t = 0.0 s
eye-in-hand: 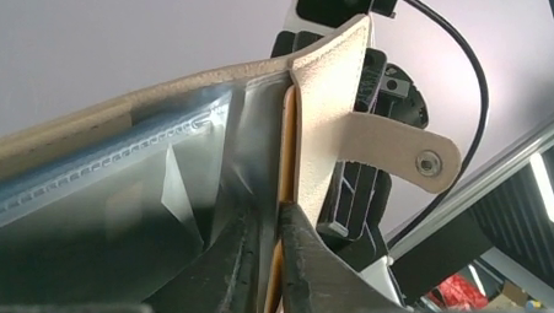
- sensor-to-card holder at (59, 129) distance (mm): 93
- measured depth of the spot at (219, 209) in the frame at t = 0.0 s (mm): 132
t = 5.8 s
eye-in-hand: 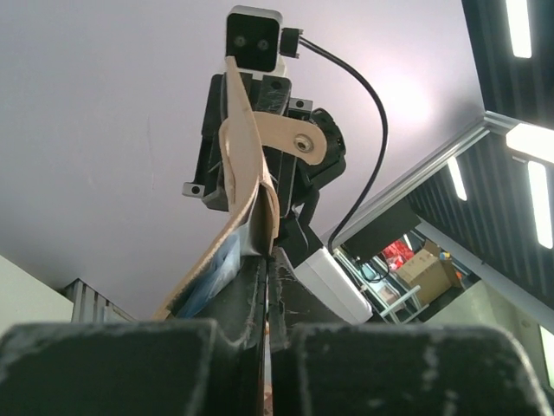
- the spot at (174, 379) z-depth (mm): 31
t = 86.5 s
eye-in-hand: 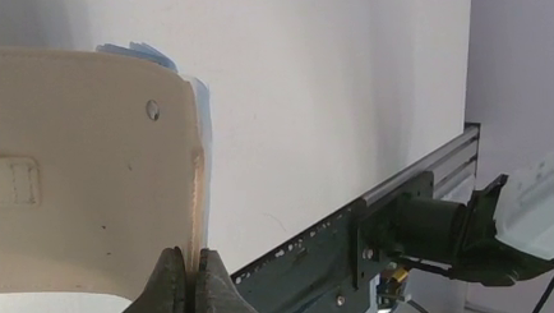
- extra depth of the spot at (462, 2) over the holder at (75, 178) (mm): 539
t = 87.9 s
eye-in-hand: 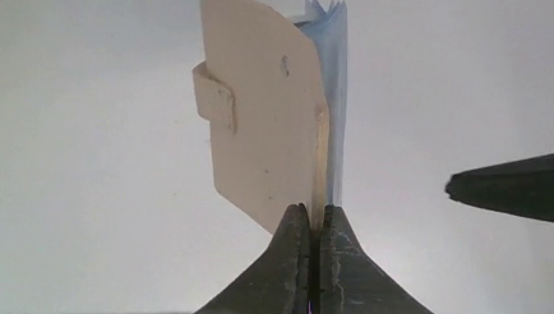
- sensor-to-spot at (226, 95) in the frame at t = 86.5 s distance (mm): 345
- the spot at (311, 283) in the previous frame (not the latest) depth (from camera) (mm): 461
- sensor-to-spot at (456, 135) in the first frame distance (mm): 882
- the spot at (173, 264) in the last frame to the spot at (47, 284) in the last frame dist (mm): 79
